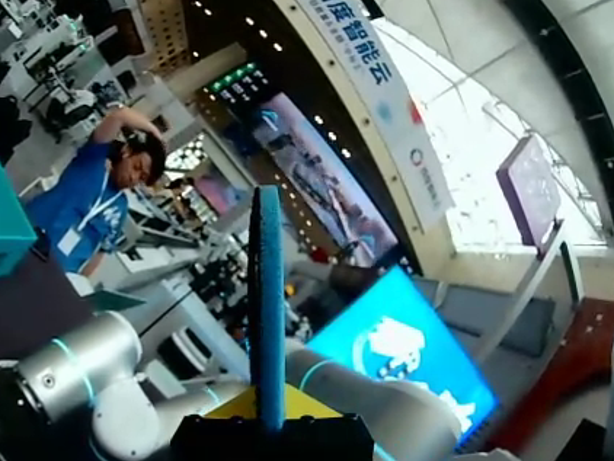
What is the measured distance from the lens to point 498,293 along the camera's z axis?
2.809 metres

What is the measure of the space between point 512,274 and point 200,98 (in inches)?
343.92

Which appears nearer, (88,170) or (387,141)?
(88,170)

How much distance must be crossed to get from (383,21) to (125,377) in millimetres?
8570

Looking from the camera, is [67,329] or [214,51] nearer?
[67,329]

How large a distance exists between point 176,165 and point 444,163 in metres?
6.858

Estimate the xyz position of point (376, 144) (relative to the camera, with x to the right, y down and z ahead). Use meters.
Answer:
(1.662, -2.062, 7.048)

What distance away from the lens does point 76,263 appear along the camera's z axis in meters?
1.096

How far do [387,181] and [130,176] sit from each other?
262.66 inches

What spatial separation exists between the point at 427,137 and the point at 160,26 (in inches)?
297.60

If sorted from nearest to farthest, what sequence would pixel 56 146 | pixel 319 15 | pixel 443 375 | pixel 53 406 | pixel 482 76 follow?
pixel 53 406
pixel 443 375
pixel 56 146
pixel 482 76
pixel 319 15

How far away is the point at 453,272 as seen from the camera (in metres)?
7.037

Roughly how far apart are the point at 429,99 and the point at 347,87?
6.823 feet

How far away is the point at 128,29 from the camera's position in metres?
5.269

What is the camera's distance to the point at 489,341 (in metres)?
1.645

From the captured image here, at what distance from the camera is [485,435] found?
1612 mm

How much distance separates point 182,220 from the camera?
17.955ft

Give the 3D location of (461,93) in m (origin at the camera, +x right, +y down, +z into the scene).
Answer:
(3.551, -3.175, 5.886)

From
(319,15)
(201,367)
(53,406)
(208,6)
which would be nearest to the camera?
(53,406)

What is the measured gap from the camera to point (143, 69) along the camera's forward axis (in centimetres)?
695.0

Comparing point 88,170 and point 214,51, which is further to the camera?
point 214,51

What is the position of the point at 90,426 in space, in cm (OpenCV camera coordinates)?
(-26.4, 23.7, 25.1)

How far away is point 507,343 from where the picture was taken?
7.365 feet
